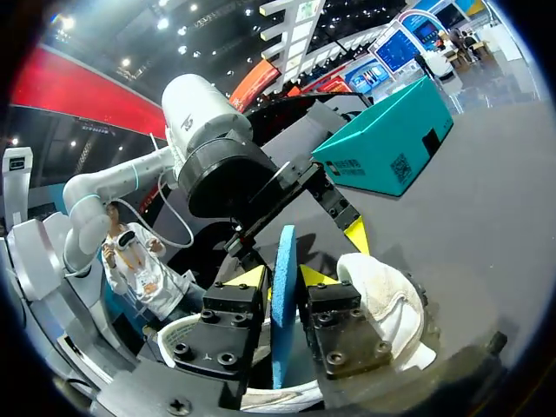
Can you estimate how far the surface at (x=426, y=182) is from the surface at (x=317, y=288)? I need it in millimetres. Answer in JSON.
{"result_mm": 308}
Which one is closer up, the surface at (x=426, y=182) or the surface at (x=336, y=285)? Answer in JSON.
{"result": "surface at (x=336, y=285)"}
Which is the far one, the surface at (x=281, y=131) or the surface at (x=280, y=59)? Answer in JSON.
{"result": "surface at (x=280, y=59)"}
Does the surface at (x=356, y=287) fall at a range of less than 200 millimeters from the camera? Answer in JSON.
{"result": true}
